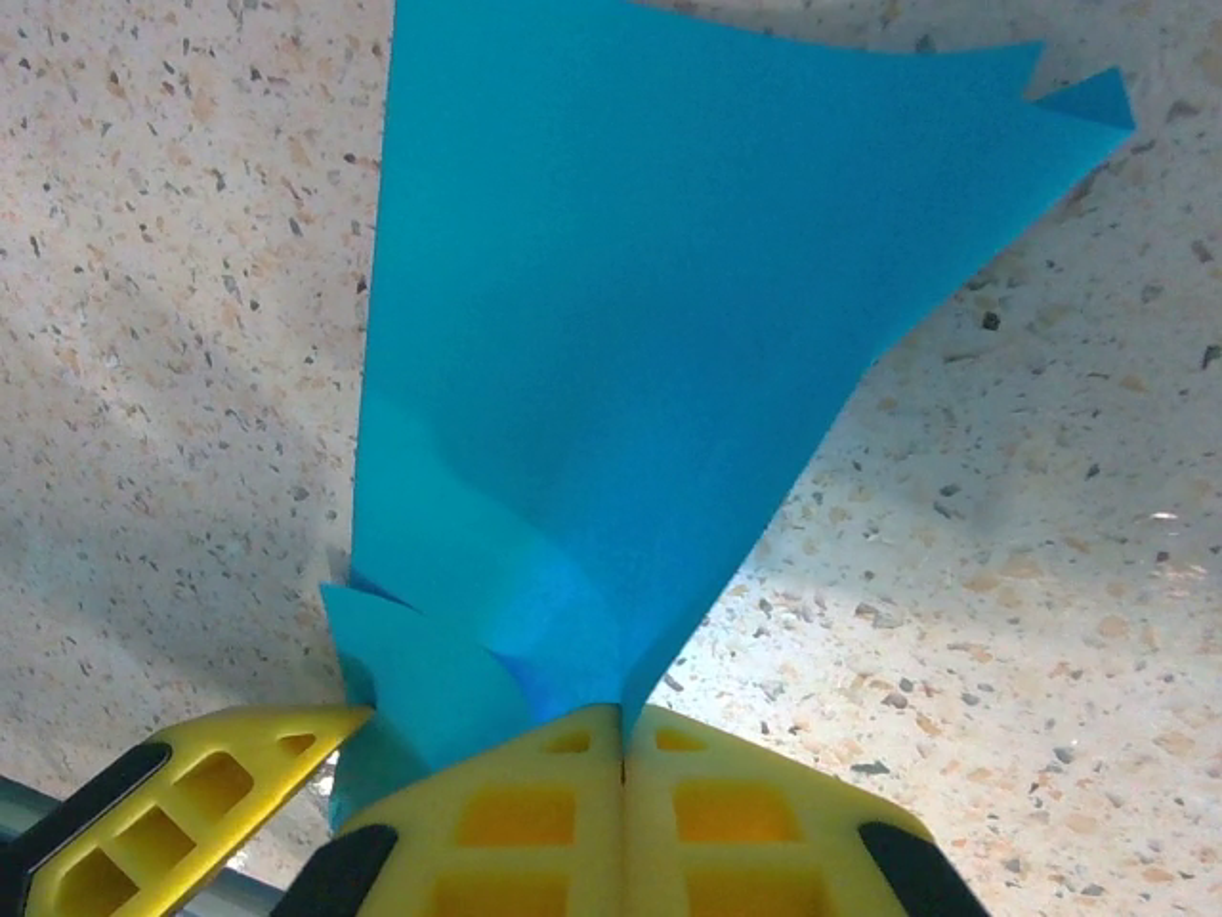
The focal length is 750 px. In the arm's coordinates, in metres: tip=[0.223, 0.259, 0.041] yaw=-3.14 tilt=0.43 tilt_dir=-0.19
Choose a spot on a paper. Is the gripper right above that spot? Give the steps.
Paper: pixel (629, 325)
Spot straight below the gripper: (701, 619)
Offset right in the image ≈ -0.011 m
Offset up in the image ≈ 0.046 m
Image right, in the arm's axes = (cos(yaw), sin(yaw)) = (cos(-3.14), sin(-3.14)) = (-1.000, -0.002)
Image up, in the arm's axes = (-sin(yaw), cos(yaw)) = (0.002, -1.000)
Move = offset right * image right + offset up * image up = -0.011 * (-1.000, -0.002) + 0.046 * (0.002, -1.000) = (0.011, -0.046) m
Target = tip + move = (0.223, 0.259) + (0.011, -0.046) = (0.234, 0.213) m
Distance to move = sqrt(0.011^2 + (-0.046)^2) = 0.047 m
Lined up (within 0.02 m)? 0.047 >= 0.02, so no
